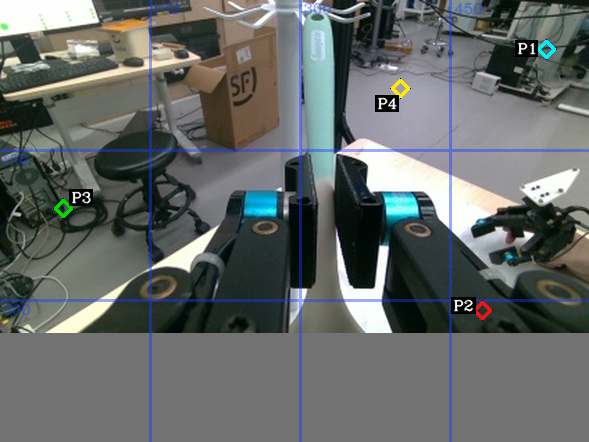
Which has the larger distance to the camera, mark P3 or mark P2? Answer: The farther one is mark P3.
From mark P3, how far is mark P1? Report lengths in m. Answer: That's roughly 3.79 metres.
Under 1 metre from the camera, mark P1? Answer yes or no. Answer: no
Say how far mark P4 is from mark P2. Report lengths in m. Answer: The distance is about 3.17 metres.
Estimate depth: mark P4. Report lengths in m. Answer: It's roughly 2.94 metres from the lens.
